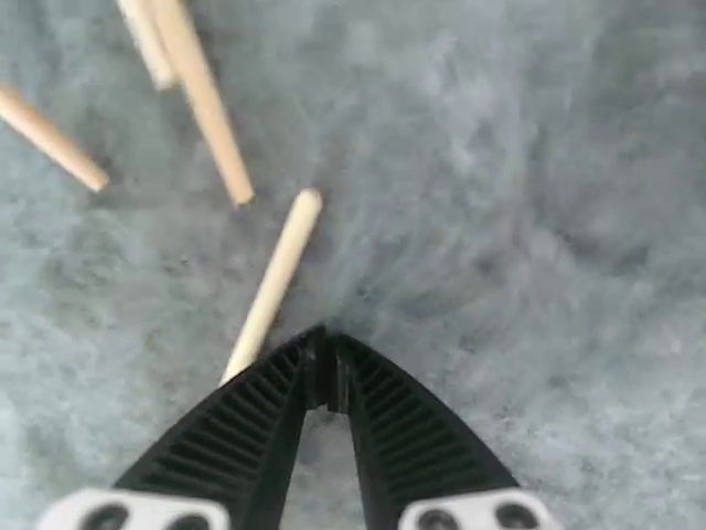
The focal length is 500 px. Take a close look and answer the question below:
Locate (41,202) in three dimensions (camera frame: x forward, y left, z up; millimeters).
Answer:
(115, 74, 15)

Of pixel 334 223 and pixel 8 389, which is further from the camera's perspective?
pixel 8 389

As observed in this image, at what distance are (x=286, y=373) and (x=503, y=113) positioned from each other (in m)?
0.072

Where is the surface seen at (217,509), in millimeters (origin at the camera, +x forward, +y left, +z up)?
(76, 22, -37)

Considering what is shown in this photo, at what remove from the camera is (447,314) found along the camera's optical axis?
117 millimetres

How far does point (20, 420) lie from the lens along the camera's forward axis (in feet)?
0.450

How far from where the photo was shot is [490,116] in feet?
0.334

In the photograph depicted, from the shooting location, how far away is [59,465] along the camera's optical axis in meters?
0.141

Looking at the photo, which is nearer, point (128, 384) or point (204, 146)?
point (204, 146)

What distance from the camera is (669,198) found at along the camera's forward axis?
0.345 feet

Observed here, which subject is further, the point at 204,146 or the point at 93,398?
the point at 93,398

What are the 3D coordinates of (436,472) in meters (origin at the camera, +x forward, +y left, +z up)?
(0.086, -0.012, -0.035)

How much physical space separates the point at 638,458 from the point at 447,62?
108 mm

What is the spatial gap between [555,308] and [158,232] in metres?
0.093

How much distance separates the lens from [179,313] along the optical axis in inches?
4.77

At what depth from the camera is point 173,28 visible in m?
0.098

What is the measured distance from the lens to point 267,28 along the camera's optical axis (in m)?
0.099

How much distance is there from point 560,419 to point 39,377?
0.135 metres

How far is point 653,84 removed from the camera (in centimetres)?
9.8

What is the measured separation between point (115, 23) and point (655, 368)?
0.462ft

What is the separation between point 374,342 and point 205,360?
0.043 meters
